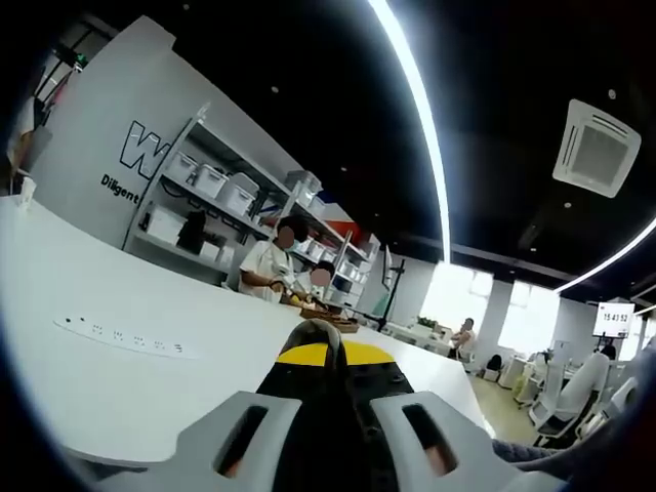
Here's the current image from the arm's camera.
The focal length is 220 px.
i need the depth for pixel 422,127
(Unit: millimeters) 1637 millimetres
Work out how far pixel 208,90 is from the camera's viewpoint. (Unit: millimeters) 1800 millimetres
How far does pixel 456,406 lie from the point of view of this shot (millimeters)? 443 millimetres
Is distance camera to pixel 246,319 smaller than 500 millimetres? no
